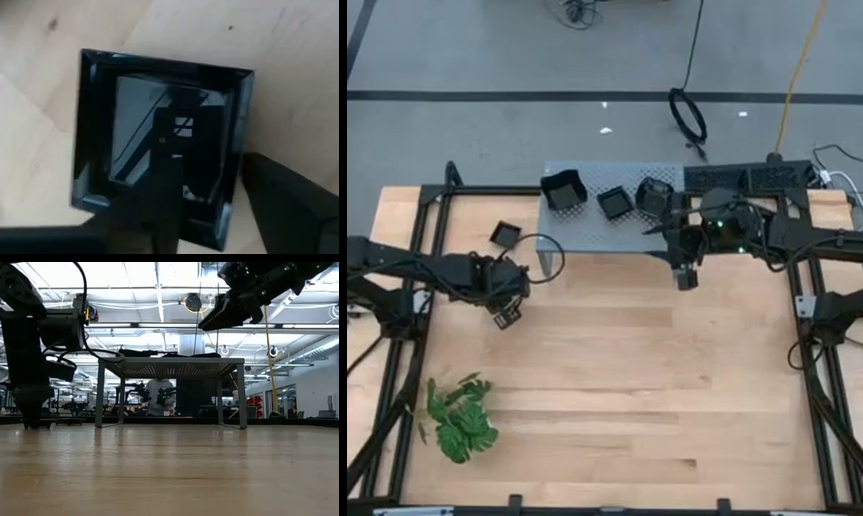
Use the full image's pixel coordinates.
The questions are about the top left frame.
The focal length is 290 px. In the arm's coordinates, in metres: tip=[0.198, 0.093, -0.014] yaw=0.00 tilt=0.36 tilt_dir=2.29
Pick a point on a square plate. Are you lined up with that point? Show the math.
Square plate: at (102, 108)
Going straight down, the gripper lands at: (212, 161)
Error right in the image: about -0.034 m
Error up in the image: about 0.021 m
Image right, in the arm's axes = (cos(yaw), sin(yaw)) = (cos(0.00), sin(0.00)) = (1.000, 0.000)
Image up, in the arm's axes = (-sin(yaw), cos(yaw)) = (0.000, 1.000)
Move = error right * image right + error up * image up = -0.034 * (1.000, 0.000) + 0.021 * (0.000, 1.000) = (-0.034, 0.021) m
Target = tip + move = (0.198, 0.093) + (-0.034, 0.021) = (0.164, 0.114) m
Length of the move = sqrt((-0.034)^2 + 0.021^2) = 0.040 m
Lined up (within 0.02 m)? 0.040 >= 0.02, so no
